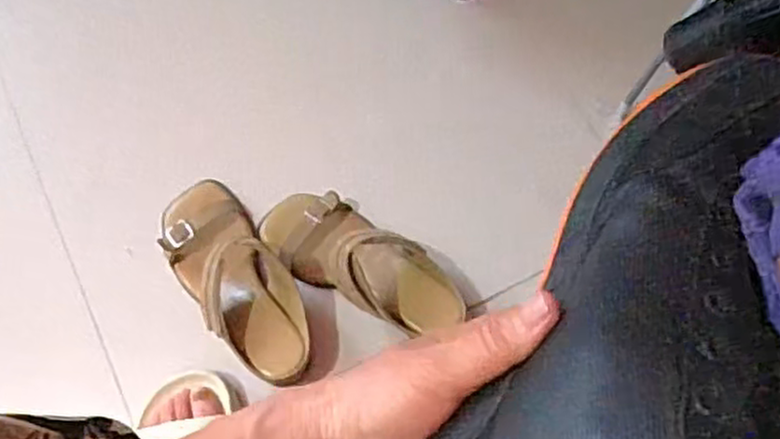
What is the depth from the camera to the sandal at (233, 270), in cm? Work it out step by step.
Opposite edges: (176, 196), (301, 376)
True size across the line of sight ≈ 22.3 cm
Apparent size = √((301 − 176)² + (376 − 196)²) = 219 px
Focal length ≈ 730 px
Distance = focal length × true size ÷ apparent size = 730 × 22.3 ÷ 219 = 74.3 cm
